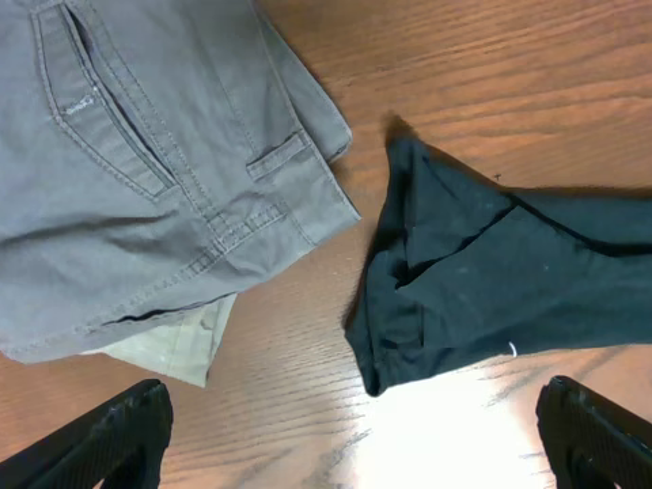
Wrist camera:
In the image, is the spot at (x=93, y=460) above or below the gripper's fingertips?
In the image, the spot at (x=93, y=460) is below the gripper's fingertips.
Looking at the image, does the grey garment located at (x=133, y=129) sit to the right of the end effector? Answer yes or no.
No
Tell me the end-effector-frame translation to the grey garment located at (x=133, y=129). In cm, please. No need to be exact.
Move 13 centimetres left, 2 centimetres up and 19 centimetres forward.
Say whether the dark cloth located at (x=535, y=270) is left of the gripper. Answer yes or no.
No
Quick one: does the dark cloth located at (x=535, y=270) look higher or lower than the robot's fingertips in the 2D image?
The dark cloth located at (x=535, y=270) is higher in the 2D image.
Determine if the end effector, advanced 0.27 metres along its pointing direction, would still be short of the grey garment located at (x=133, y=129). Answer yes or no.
No
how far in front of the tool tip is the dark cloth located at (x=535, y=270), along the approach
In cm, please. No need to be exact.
Around 23 centimetres forward.
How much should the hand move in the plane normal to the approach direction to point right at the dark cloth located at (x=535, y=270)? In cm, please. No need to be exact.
The sideways and vertical offset from the gripper's axis to the dark cloth located at (x=535, y=270) is 14 centimetres right and 10 centimetres down.
